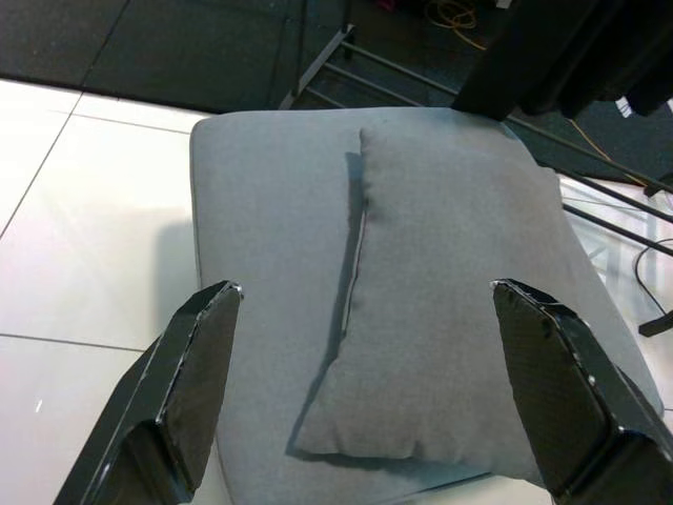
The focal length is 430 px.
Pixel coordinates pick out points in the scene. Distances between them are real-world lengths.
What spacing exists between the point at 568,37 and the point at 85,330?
852mm

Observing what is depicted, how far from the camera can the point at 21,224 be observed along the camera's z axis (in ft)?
2.673

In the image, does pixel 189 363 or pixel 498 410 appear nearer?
pixel 189 363

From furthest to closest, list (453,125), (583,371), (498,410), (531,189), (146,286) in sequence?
(146,286) > (453,125) > (531,189) > (498,410) > (583,371)

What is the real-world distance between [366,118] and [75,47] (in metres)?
0.909

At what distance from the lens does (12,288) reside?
0.749 m

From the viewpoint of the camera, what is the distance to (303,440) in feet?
1.195

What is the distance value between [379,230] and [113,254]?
59.5 cm

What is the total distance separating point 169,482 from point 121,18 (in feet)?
4.650

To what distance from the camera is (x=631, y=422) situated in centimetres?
6.5

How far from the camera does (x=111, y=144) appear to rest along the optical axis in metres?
0.934

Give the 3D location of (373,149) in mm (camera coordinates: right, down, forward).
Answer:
(42, -121, 519)

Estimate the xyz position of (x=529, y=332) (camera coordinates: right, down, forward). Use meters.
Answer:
(0.042, 0.018, 0.094)

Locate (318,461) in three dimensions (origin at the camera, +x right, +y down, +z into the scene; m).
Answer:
(-0.018, 0.183, 0.369)

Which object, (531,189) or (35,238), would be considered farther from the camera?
(35,238)

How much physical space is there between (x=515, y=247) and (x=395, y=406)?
0.198 metres

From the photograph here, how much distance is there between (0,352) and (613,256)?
4.138ft

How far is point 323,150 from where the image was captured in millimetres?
569

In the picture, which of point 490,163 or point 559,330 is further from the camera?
point 490,163

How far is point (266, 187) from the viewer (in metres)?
0.528

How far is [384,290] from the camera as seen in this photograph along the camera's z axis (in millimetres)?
398

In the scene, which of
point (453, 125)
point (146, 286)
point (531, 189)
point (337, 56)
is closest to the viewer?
point (531, 189)

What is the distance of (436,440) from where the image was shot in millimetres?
324
